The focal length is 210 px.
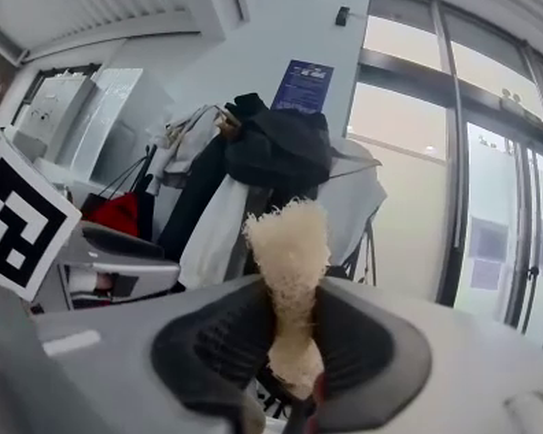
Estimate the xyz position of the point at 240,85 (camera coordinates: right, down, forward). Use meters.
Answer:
(-0.222, -0.838, 1.158)

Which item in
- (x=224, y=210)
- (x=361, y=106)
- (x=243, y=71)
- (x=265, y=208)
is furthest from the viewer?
(x=361, y=106)

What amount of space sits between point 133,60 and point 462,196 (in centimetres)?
301.0

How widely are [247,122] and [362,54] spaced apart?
5.188 ft

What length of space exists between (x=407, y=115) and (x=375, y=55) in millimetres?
631

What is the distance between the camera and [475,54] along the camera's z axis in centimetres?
120.2

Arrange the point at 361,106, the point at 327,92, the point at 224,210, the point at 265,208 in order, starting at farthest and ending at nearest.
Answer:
the point at 361,106, the point at 327,92, the point at 265,208, the point at 224,210

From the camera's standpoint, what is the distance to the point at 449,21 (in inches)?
50.55

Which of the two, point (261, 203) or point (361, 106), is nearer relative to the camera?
point (261, 203)

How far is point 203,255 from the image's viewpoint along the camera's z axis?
60.6cm

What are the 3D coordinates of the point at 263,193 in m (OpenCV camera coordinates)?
(-0.026, -0.077, 0.688)

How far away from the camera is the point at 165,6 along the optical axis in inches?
47.96

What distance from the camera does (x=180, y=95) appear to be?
48.47 inches

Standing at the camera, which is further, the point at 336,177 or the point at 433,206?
the point at 433,206

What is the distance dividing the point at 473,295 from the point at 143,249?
1919 mm

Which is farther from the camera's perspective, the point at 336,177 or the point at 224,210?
the point at 336,177

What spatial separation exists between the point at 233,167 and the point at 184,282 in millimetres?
370

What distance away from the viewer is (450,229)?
115.3 cm

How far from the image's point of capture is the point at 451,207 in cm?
116.4

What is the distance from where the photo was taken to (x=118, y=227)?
2.531 feet

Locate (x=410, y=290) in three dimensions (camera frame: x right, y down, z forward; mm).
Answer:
(911, 540, 1206)

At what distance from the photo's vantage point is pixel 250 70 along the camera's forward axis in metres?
1.162

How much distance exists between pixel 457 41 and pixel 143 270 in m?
3.229
